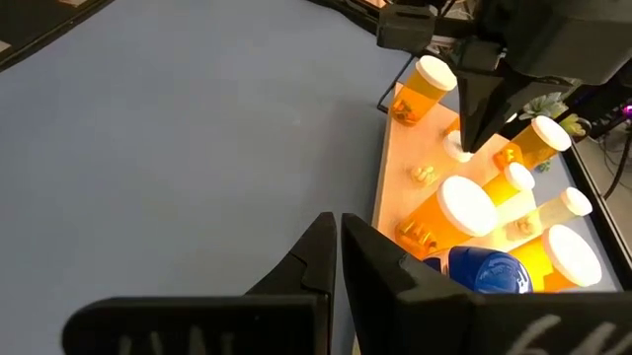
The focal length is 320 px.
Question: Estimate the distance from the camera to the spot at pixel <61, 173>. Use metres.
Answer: 0.241 metres

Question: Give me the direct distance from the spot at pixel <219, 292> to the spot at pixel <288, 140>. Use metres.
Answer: 0.174 metres

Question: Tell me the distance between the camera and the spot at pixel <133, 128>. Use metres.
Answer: 0.285 metres

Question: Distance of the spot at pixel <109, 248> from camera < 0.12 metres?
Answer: No

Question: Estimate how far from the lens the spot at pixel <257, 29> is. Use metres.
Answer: 0.441 metres

